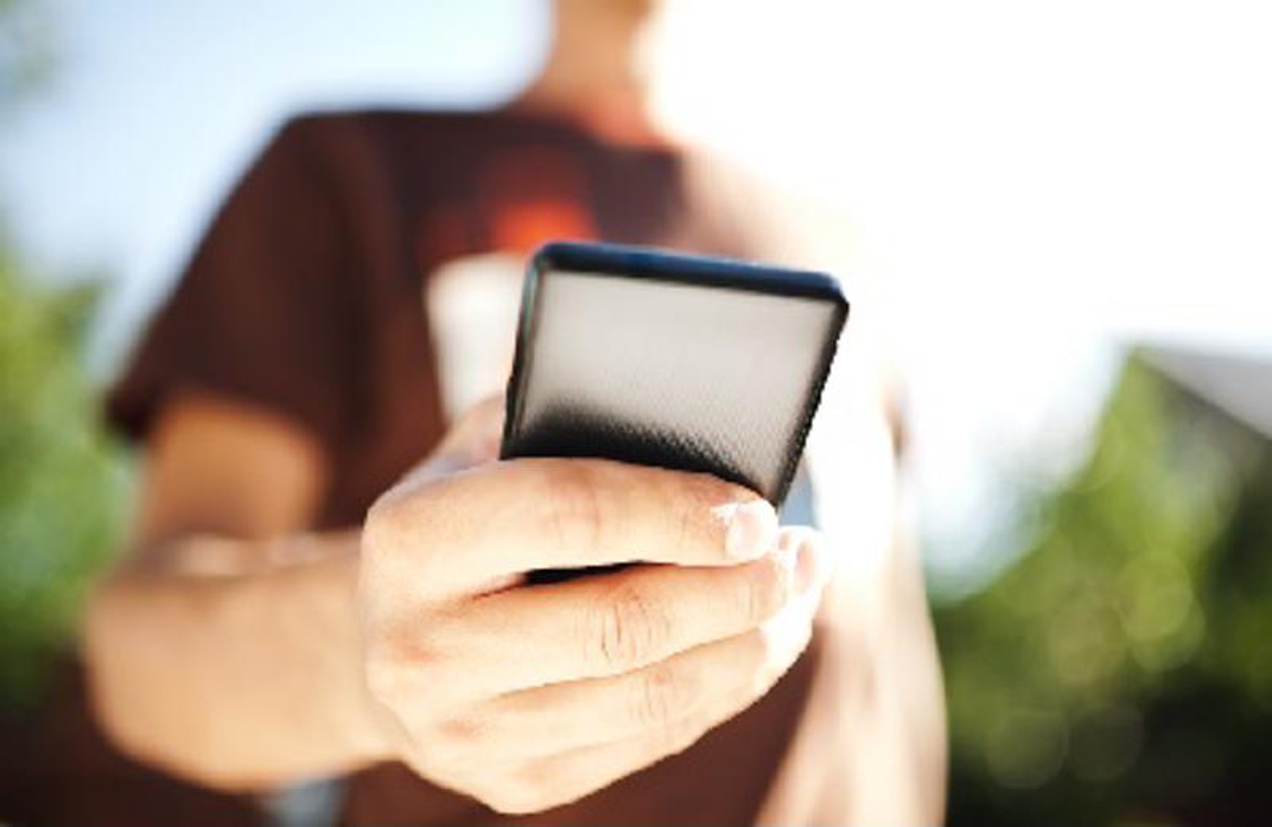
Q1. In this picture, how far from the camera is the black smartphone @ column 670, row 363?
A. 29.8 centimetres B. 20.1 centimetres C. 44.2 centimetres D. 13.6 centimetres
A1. C

